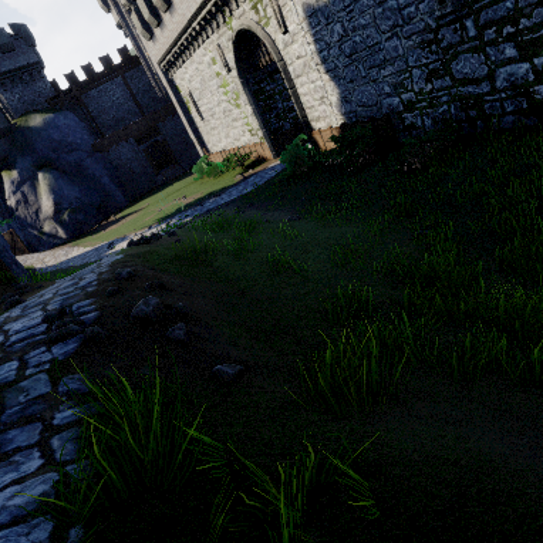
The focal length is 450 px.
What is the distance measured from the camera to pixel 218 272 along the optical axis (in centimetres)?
680

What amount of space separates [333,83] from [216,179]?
1353 centimetres

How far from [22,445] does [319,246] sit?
7.62 m

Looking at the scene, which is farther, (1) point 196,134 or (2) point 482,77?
(1) point 196,134

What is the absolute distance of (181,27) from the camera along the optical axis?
28256mm

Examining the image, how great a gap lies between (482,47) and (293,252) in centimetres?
837

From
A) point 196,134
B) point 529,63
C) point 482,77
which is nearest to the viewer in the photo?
point 529,63

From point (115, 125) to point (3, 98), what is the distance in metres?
10.5

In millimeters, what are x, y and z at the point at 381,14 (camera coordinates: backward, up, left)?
(-15299, 7970, -3448)

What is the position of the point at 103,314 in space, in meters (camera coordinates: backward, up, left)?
(-4.39, -0.44, 1.65)

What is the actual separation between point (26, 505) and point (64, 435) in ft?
1.98

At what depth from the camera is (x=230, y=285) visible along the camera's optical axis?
6.25 m

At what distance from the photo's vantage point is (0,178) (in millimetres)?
42058

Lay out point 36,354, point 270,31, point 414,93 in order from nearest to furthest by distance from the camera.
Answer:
point 36,354 < point 414,93 < point 270,31

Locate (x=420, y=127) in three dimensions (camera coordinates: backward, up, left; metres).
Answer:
(-16.33, 4.86, -5.09)

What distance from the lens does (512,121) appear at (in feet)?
43.2

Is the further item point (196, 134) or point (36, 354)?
point (196, 134)

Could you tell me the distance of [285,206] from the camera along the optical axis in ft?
54.1

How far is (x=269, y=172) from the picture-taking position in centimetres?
2447

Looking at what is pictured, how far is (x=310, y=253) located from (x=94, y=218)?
3480 centimetres

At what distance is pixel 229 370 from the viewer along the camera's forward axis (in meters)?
3.44

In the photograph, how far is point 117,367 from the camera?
3481 mm

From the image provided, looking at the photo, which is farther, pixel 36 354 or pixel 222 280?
pixel 222 280
